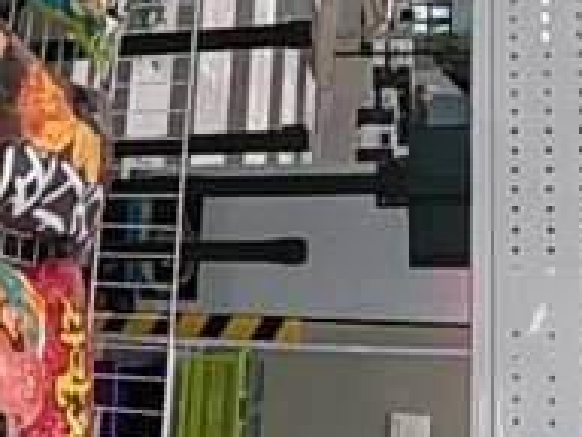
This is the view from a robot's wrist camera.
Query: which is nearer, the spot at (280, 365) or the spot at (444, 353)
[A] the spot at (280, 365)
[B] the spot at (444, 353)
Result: [B]
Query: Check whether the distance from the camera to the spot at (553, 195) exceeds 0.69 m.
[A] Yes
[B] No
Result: [B]
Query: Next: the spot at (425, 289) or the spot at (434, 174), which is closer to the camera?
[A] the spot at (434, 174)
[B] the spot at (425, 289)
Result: [A]
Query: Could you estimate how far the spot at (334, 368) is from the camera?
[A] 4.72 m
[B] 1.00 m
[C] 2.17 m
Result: [C]
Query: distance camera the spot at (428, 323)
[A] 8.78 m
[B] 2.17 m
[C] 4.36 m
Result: [B]
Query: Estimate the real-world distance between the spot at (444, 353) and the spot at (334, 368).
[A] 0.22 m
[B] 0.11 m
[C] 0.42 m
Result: [C]
